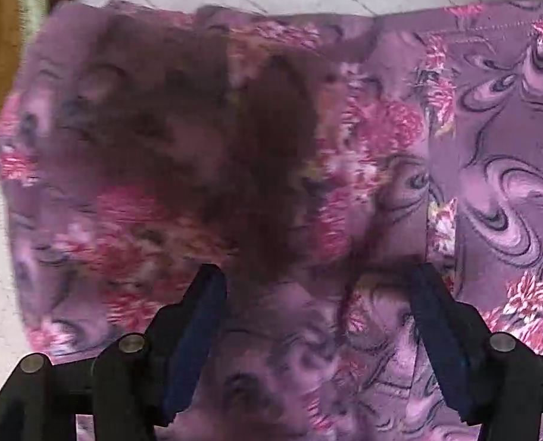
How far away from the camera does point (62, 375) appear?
0.074 meters

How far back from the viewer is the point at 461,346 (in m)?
0.074

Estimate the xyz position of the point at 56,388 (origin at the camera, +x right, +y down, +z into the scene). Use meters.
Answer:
(-0.052, 0.041, 0.070)

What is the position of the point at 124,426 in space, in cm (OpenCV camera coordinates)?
(-2.8, 3.9, 5.6)

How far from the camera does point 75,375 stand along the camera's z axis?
7.4 centimetres

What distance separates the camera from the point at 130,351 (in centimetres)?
7.7

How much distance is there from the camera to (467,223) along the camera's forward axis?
137 mm

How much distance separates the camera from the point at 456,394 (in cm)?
6.9

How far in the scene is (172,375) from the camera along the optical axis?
7.4 cm

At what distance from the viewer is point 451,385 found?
2.90 inches

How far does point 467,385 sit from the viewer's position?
6.5 cm
